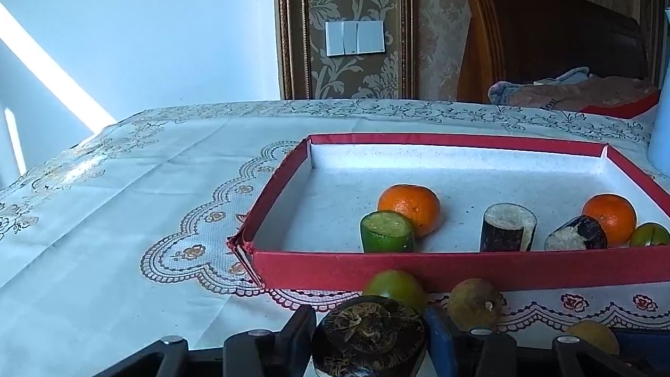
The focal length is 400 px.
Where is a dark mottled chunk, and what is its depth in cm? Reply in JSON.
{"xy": [369, 346], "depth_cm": 13.0}
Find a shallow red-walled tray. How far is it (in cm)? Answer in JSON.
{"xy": [481, 271], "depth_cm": 21.4}
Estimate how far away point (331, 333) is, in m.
0.136
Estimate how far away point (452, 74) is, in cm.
126.4
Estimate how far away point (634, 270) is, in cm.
21.3
